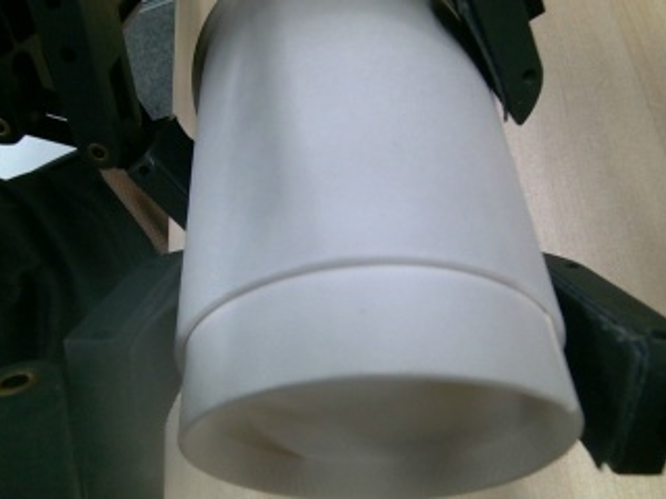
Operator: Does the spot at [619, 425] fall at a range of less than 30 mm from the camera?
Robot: No
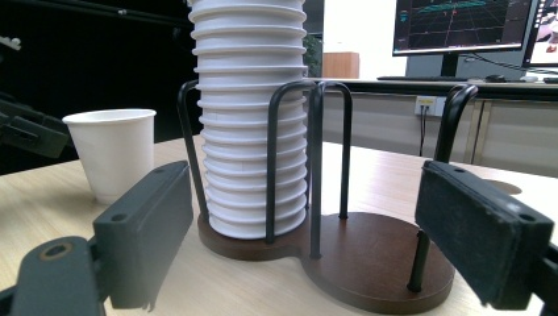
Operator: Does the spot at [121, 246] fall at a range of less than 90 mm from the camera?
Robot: Yes
